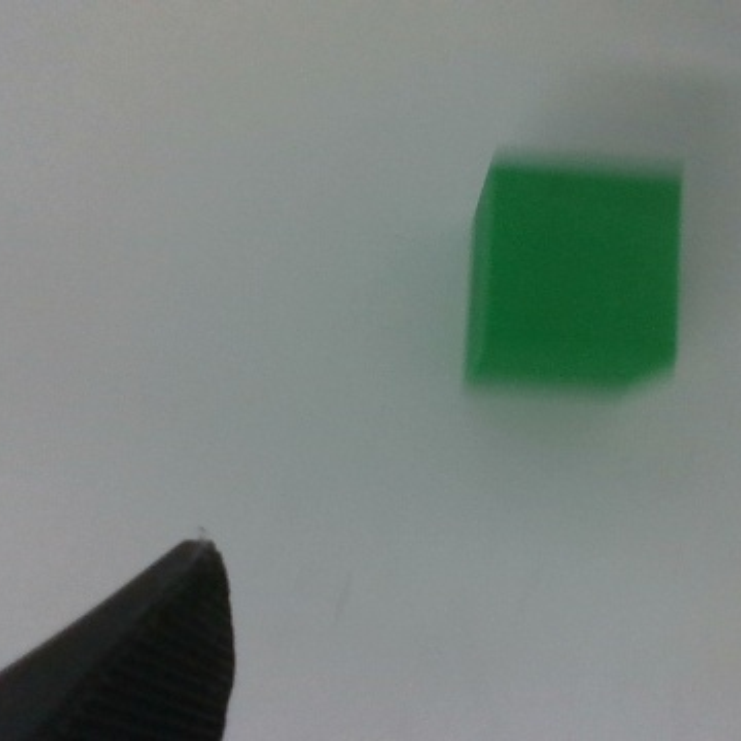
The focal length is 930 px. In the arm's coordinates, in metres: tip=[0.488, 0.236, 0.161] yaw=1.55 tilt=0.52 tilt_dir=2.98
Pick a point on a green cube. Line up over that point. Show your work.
Green cube: pixel (577, 225)
Going straight down, the gripper lands at: (443, 565)
Error right in the image: about 0.029 m
Error up in the image: about 0.086 m
Image right, in the arm's axes = (cos(yaw), sin(yaw)) = (cos(1.55), sin(1.55)) = (0.021, 1.000)
Image up, in the arm's axes = (-sin(yaw), cos(yaw)) = (-1.000, 0.021)
Move = error right * image right + error up * image up = 0.029 * (0.021, 1.000) + 0.086 * (-1.000, 0.021) = (-0.085, 0.031) m
Goal = tip + move = (0.488, 0.236) + (-0.085, 0.031) = (0.403, 0.267) m
Length of the move = sqrt((-0.085)^2 + 0.031^2) = 0.090 m
Lined up before moving (within 0.02 m)? 0.090 >= 0.02, so no
